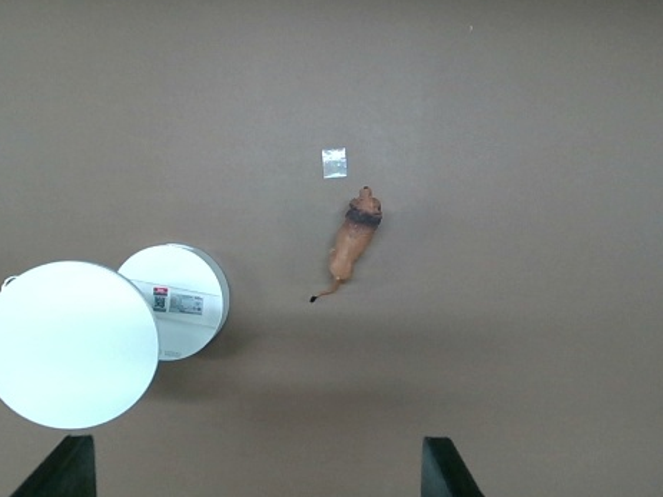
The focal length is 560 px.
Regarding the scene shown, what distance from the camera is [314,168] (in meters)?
0.573

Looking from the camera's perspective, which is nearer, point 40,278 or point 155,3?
point 40,278

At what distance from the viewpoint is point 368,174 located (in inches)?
22.60

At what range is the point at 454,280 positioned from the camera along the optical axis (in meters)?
0.583

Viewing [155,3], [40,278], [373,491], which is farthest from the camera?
[373,491]

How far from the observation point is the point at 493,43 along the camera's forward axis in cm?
56.5

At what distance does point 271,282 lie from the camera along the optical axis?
0.581 meters

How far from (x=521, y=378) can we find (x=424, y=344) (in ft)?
0.350

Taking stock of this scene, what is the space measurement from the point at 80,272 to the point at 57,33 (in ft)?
1.112

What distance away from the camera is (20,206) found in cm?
57.3

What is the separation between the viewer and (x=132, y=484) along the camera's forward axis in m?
0.596

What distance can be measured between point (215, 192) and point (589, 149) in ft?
1.258

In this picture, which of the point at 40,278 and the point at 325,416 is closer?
the point at 40,278

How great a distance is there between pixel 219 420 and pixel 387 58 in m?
0.418

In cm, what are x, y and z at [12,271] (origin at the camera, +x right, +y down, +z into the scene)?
(-34.6, 2.5, 57.7)

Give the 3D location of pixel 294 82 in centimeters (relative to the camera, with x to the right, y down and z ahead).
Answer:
(-3.9, -17.1, 56.6)

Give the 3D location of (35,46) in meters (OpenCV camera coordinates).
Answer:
(-0.314, -0.214, 0.561)

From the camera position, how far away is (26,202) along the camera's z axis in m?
0.572

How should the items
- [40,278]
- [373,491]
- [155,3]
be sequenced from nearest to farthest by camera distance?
1. [40,278]
2. [155,3]
3. [373,491]

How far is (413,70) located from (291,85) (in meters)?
0.125

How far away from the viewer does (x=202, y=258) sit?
0.546 m

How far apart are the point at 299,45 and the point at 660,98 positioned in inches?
14.41
